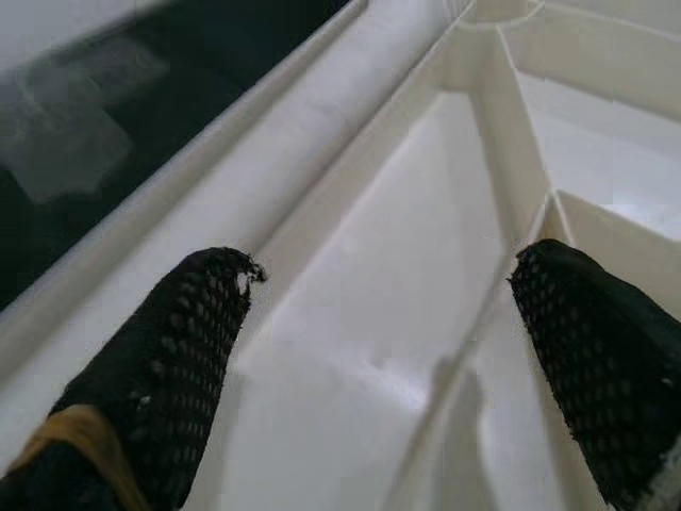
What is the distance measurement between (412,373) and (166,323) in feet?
0.300

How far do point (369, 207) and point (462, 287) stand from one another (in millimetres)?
51

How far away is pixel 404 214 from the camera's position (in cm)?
17.9

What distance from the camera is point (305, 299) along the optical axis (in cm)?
15.7

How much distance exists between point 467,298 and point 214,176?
0.330 feet

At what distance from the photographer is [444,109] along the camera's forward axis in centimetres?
21.8

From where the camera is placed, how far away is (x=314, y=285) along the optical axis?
0.525 ft

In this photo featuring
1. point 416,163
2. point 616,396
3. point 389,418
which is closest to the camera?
point 616,396

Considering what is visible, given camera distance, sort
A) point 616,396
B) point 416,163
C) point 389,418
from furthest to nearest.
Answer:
point 416,163
point 389,418
point 616,396

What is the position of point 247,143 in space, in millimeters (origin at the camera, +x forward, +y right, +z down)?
(162, -36, -41)

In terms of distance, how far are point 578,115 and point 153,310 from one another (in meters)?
0.223

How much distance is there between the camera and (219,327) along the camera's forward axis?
0.272 ft

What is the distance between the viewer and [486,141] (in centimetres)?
20.5

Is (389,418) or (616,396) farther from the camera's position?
(389,418)

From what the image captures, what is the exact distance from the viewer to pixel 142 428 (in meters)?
0.057

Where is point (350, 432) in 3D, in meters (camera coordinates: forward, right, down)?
(0.129, 0.002, 0.054)

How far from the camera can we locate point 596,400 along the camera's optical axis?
0.070 metres

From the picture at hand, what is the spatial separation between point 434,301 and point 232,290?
8.5 centimetres

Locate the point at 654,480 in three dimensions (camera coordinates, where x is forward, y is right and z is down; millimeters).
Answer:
(61, 43, 32)

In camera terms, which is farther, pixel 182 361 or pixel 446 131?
pixel 446 131

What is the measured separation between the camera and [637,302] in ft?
0.223

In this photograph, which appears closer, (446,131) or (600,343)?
(600,343)

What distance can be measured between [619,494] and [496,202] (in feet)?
0.432
